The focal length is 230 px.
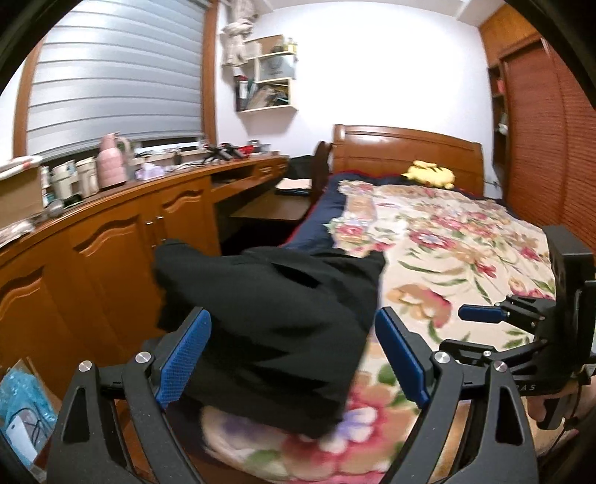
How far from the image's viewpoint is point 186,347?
0.08 metres

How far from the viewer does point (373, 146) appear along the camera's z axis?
175.6cm

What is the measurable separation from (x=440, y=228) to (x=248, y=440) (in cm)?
101.7

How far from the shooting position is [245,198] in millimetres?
1508

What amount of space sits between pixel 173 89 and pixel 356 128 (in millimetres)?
1524

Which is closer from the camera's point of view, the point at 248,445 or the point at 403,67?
the point at 248,445

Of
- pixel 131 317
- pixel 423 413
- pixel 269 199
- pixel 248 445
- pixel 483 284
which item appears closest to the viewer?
pixel 423 413

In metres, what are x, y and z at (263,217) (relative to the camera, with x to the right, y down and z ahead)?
(-0.160, -0.180, 1.266)

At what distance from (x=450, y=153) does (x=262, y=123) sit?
70.26 inches

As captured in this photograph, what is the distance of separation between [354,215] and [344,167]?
3.282 feet

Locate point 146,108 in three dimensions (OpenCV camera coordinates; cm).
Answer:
(-89.2, -86.3, 99.1)

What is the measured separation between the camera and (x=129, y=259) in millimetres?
620

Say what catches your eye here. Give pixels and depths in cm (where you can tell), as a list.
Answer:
- yellow plush toy [432, 173]: 154.0 cm
- wooden headboard [406, 149]: 167.5 cm
- wardrobe [540, 130]
- wooden cabinet run [111, 238]: 54.6 cm
- floral blanket [462, 253]: 64.1 cm
- large black garment [275, 320]

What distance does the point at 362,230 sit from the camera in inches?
33.63

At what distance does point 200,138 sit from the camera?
1.52 meters

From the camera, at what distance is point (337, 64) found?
1573 mm

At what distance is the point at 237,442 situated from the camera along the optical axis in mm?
191

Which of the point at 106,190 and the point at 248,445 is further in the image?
the point at 106,190
